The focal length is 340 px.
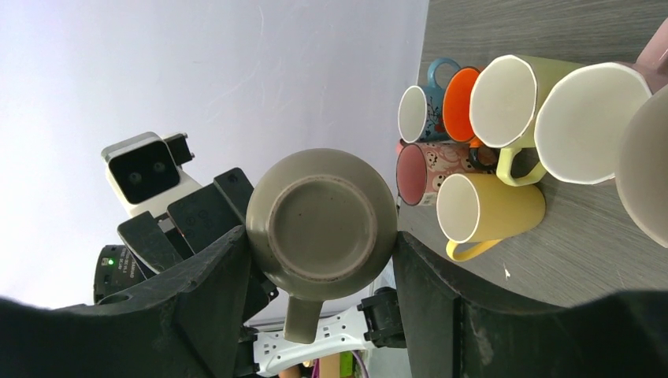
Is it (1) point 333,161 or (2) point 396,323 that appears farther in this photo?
(2) point 396,323

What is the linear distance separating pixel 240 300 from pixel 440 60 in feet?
1.441

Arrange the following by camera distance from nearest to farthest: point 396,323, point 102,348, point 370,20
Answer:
point 102,348 < point 396,323 < point 370,20

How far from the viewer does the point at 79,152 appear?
636mm

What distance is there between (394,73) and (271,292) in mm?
612

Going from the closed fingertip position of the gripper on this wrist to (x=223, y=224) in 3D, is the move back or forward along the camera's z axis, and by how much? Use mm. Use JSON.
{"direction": "forward", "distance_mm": 90}

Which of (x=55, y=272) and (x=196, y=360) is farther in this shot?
(x=55, y=272)

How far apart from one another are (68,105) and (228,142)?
0.925 ft

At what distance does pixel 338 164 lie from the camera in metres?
0.128

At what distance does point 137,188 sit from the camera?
247 millimetres

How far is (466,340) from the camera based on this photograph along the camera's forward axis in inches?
2.75

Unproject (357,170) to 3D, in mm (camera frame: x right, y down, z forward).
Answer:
(10, -9, 128)

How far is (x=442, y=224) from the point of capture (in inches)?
16.65

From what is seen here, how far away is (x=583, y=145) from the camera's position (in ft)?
0.821

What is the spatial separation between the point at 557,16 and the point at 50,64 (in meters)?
0.757

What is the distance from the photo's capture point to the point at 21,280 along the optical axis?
69.5 centimetres

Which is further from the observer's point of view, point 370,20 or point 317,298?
point 370,20

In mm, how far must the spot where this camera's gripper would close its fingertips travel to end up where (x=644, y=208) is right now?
176

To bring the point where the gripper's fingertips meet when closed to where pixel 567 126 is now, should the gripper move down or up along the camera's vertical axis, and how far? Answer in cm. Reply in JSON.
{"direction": "up", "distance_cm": 6.9}

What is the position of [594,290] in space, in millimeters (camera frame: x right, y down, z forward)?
(269, 99, 342)

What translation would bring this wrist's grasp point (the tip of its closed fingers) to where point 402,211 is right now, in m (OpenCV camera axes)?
(0.163, 0.022, 0.599)

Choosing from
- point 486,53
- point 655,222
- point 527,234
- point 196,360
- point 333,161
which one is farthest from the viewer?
point 486,53

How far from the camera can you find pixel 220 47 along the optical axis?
632mm

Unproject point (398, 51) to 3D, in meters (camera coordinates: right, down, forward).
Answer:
(0.145, -0.300, 0.720)

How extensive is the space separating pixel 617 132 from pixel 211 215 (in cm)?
29.5

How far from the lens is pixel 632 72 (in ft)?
0.674

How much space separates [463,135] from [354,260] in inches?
13.32
